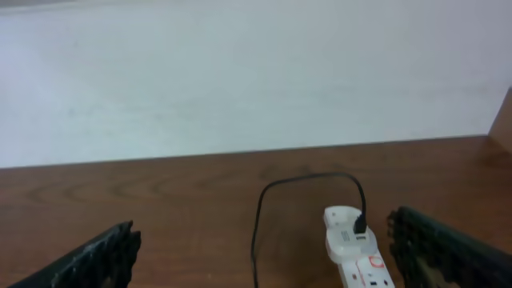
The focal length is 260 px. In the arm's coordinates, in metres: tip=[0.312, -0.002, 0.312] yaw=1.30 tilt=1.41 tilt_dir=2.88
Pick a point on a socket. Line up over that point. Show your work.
Socket: pixel (358, 255)
Spot straight below the gripper: below the picture
Error right in the picture: about 0.131 m
Error up in the picture: about 0.157 m
Picture right, in the arm's axes = (cos(yaw), sin(yaw)) = (cos(1.30), sin(1.30)) = (0.267, 0.964)
Picture up, in the arm's axes = (-sin(yaw), cos(yaw)) = (-0.964, 0.267)
Move = error right * picture right + error up * picture up = 0.131 * (0.267, 0.964) + 0.157 * (-0.964, 0.267) = (-0.116, 0.168) m
New position = tip + move = (0.312, -0.002) + (-0.116, 0.168) = (0.196, 0.166) m
Distance to move = sqrt((-0.116)^2 + 0.168^2) = 0.204 m
Already lined up (within 0.02 m)? 0.204 >= 0.02, so no
